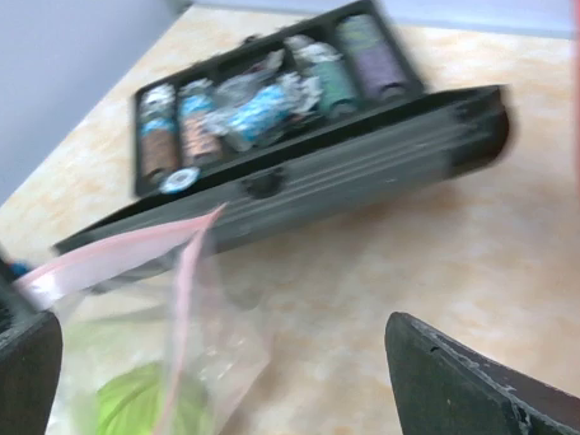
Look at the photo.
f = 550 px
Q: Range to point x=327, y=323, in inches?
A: 19.6
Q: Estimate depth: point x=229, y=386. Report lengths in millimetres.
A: 477
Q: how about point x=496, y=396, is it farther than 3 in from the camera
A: Yes.
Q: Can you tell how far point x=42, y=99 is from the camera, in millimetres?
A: 832
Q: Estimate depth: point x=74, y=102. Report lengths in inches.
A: 34.5
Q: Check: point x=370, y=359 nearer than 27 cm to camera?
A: No.
